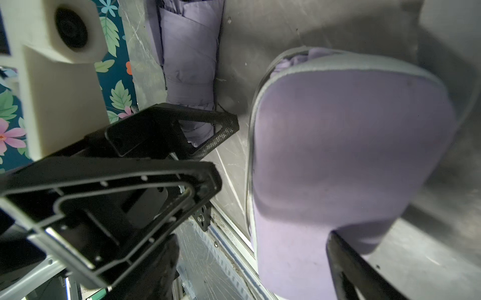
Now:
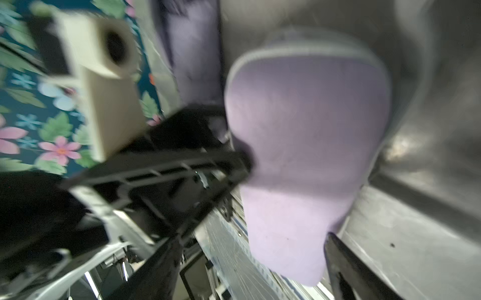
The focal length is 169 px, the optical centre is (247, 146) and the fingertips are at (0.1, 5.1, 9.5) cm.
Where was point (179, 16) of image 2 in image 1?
[175, 13]
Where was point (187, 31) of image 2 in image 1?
[181, 29]
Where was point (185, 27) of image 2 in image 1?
[180, 24]
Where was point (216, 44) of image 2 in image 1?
[214, 49]
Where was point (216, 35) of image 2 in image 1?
[215, 39]
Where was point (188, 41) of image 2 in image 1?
[182, 39]
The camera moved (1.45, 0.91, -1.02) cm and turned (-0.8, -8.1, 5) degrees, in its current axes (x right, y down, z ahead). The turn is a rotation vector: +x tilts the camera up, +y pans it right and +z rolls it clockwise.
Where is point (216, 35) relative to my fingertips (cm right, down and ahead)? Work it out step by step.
Same point in image 1: (215, 39)
Lens distortion: small
Corrected for the turn = (215, 39) rotated by (0.8, 8.1, -5) degrees = (230, 40)
Shift in x = 230 - 216 = 14 px
Pixels from centre = 230 - 247 = -17 px
Depth = (focal length · move right - pixels from centre · move ahead) / shift = (169 · 1.45 - (-17) · (-1.02)) / 14 = (245.05 - 17.34) / 14 = 227.71 / 14 = 16.3 cm
Right of the camera ≈ -3.1 cm
Down from the camera ≈ -10.1 cm
Offset = (right, down, depth) - fingertips = (-3.1, -10.1, 16.3) - (0.1, 5.1, 9.5) = (-3.2, -15.2, 6.8) cm
Is that point where the fingertips would close? no
